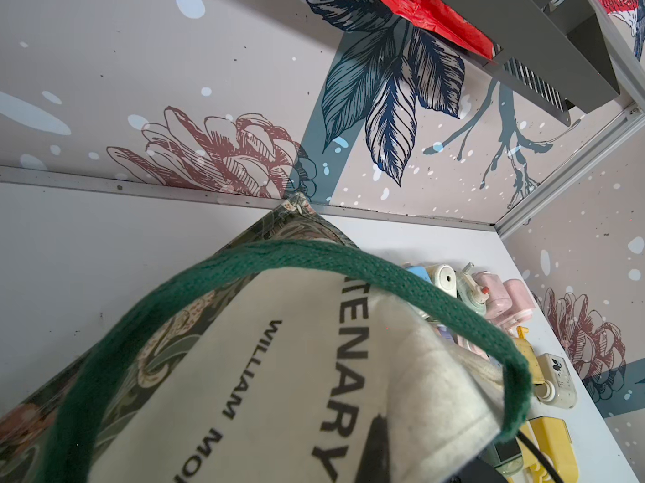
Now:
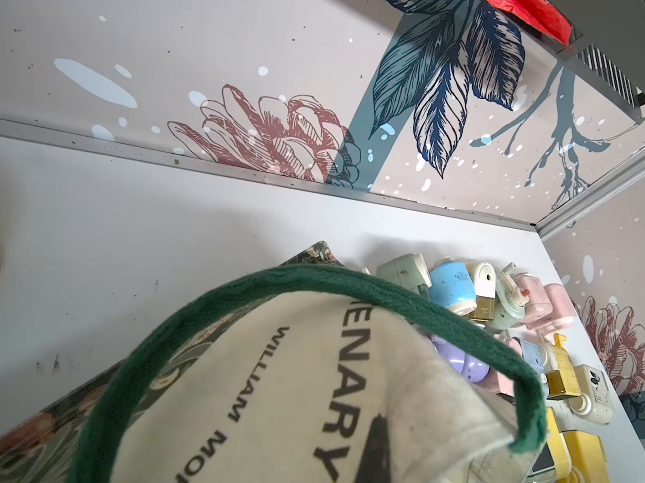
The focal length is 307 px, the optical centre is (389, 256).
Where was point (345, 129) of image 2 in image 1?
[297, 144]
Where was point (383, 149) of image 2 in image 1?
[338, 162]
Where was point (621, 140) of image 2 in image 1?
[562, 141]
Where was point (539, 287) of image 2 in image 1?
[498, 283]
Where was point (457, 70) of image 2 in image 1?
[402, 83]
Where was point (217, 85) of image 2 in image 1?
[158, 108]
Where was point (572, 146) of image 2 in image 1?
[519, 149]
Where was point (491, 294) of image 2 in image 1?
[453, 295]
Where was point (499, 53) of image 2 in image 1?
[440, 66]
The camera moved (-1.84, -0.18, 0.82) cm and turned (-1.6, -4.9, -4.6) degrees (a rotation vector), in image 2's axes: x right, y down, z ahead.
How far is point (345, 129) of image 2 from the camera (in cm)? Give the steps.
Same point in image 1: (297, 144)
Lens distortion: small, but non-square pixels can throw off triangulation
Estimated depth ≈ 45.5 cm
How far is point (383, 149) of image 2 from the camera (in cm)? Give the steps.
Same point in image 1: (338, 162)
Lens distortion: small
With the camera's turn undone = (338, 162) rotated by (1.6, 4.9, 4.6) degrees = (372, 151)
Parallax in x = 372 - 383 = -11 px
Pixels from centre = 372 - 389 = -17 px
Depth = (focal length · move right - pixels from centre · move ahead) / parallax = (307 · (-1.84) - (-17) · 0.82) / (-11) = (-564.88 - (-13.94)) / (-11) = -550.94 / (-11) = 50.1 cm
